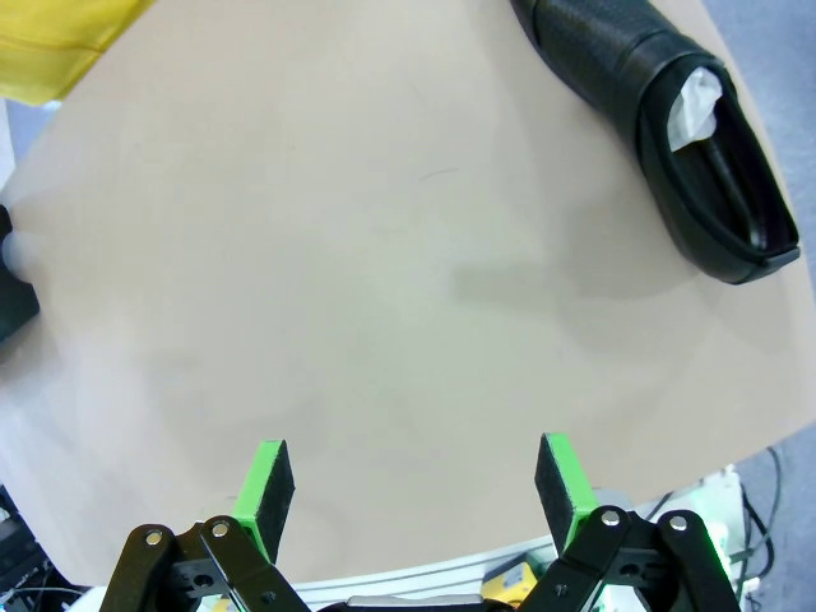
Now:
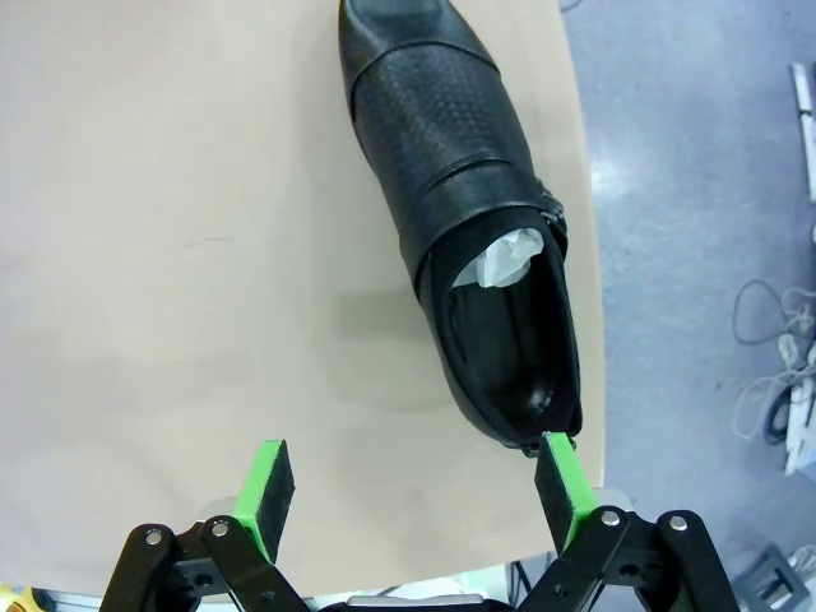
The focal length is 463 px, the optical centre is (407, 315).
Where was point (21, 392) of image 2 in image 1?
[257, 365]
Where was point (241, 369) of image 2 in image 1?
[487, 285]
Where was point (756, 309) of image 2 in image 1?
out of view
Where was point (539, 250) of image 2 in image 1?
[720, 94]
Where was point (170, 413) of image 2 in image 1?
[420, 346]
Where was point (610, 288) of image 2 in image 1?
hidden
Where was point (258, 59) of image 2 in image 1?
[440, 21]
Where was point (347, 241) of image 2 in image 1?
[559, 149]
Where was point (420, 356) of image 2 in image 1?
[644, 241]
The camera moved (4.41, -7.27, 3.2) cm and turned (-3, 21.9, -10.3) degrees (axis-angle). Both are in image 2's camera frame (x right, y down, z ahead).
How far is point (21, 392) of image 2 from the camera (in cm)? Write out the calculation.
Match in image 1: (257, 365)
Lens distortion: too large to triangulate
Depth by eye ≈ 27.3 cm
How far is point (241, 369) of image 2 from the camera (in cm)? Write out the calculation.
Match in image 1: (487, 285)
Lens distortion: too large to triangulate
Depth by eye ≈ 28.3 cm
